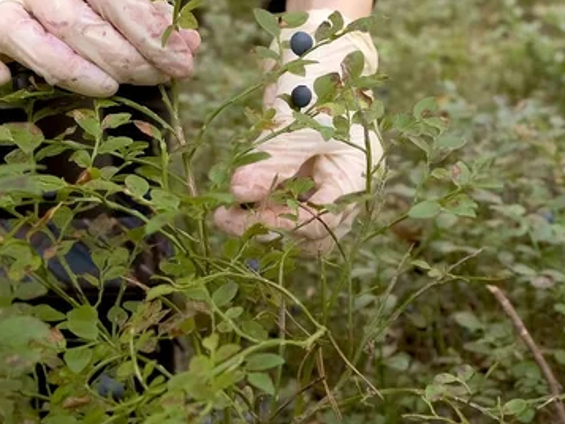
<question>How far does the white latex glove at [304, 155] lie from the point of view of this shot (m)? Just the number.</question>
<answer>1.240</answer>
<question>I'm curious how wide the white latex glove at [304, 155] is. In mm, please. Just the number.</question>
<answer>85</answer>
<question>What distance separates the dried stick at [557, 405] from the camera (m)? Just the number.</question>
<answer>1.203</answer>
